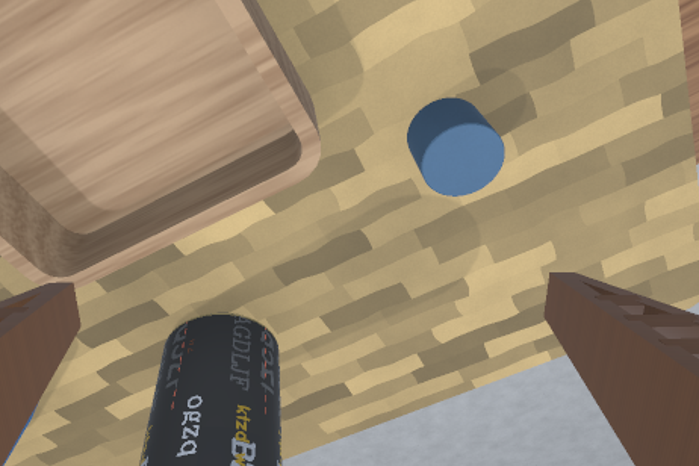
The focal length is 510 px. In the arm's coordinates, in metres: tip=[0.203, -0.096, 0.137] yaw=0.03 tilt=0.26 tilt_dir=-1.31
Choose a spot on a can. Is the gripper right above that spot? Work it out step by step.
Can: pixel (212, 438)
Spot straight below the gripper: (293, 117)
Gap right in the picture ≈ -0.033 m
Gap up in the picture ≈ -0.104 m
Picture right, in the arm's axes = (cos(yaw), sin(yaw)) = (cos(0.03), sin(0.03)) = (1.000, 0.030)
Picture up, in the arm's axes = (-sin(yaw), cos(yaw)) = (-0.030, 1.000)
Move = gap right × picture right + gap up × picture up = -0.033 × (1.000, 0.030) + (-0.104) × (-0.030, 1.000) = (-0.030, -0.105) m
New position = tip + move = (0.203, -0.096) + (-0.030, -0.105) = (0.173, -0.201) m
Length of the move = √((-0.030)² + (-0.105)²) = 0.109 m
Lined up (within 0.02 m)? 0.109 ≥ 0.02, so no
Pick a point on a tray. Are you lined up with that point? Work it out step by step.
Tray: pixel (68, 53)
Spot straight below the gripper: (293, 117)
Gap right in the picture ≈ -0.070 m
Gap up in the picture ≈ 0.014 m
Picture right, in the arm's axes = (cos(yaw), sin(yaw)) = (cos(0.03), sin(0.03)) = (1.000, 0.030)
Picture up, in the arm's axes = (-sin(yaw), cos(yaw)) = (-0.030, 1.000)
Move = gap right × picture right + gap up × picture up = -0.070 × (1.000, 0.030) + 0.014 × (-0.030, 1.000) = (-0.070, 0.012) m
New position = tip + move = (0.203, -0.096) + (-0.070, 0.012) = (0.133, -0.084) m
Length of the move = √((-0.070)² + 0.012²) = 0.071 m
Lined up (within 0.02 m)? 0.071 ≥ 0.02, so no
